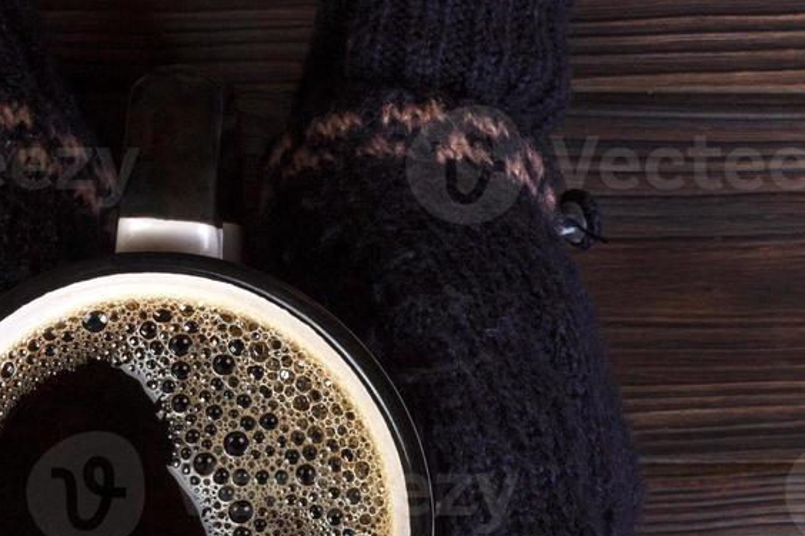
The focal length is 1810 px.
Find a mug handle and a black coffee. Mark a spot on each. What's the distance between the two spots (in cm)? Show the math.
Mug handle: at (176, 167), depth ≈ 33.3 cm
Black coffee: at (160, 528), depth ≈ 35.4 cm
Offset in the image plane ≈ 6.7 cm
Depth offset = 35.4 − 33.3 = 2.1 cm
Straight-line distance = √(offset in the image plane² + depth offset²) = √(6.7² + 2.1²) = 7.0 cm
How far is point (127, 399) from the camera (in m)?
0.349
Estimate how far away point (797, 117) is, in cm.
45.3
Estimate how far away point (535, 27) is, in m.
0.420
